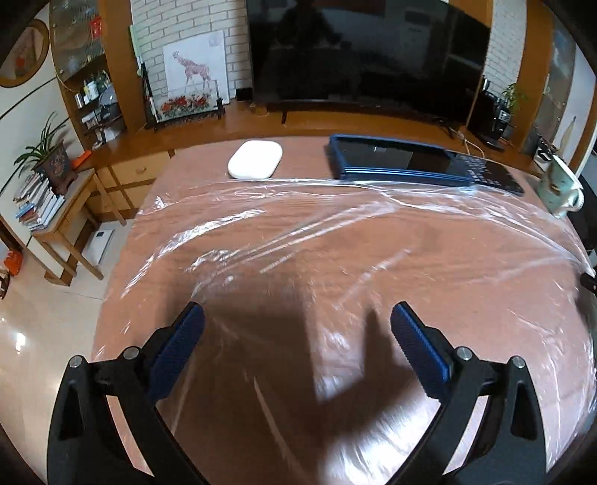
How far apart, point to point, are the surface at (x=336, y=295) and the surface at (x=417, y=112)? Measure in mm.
1263 mm
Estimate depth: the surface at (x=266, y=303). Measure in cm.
13.3 cm
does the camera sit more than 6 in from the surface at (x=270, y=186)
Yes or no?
Yes
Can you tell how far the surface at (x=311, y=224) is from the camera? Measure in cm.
17.0 cm
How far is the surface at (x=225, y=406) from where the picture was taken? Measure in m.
0.095 m
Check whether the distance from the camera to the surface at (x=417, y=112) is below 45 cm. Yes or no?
No
